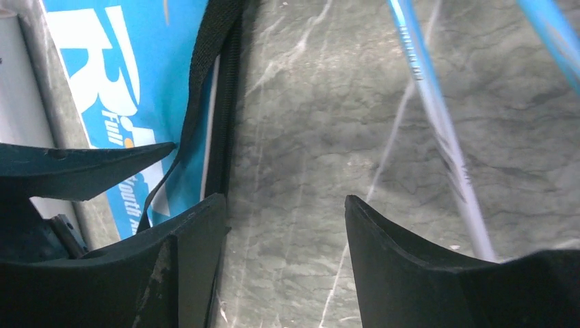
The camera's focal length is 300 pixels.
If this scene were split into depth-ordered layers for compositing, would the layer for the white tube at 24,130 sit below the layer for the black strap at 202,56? yes
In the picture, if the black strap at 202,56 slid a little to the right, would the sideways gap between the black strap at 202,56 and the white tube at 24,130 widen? yes
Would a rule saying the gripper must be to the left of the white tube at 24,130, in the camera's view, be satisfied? no
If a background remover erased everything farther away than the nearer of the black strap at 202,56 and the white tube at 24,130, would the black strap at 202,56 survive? yes
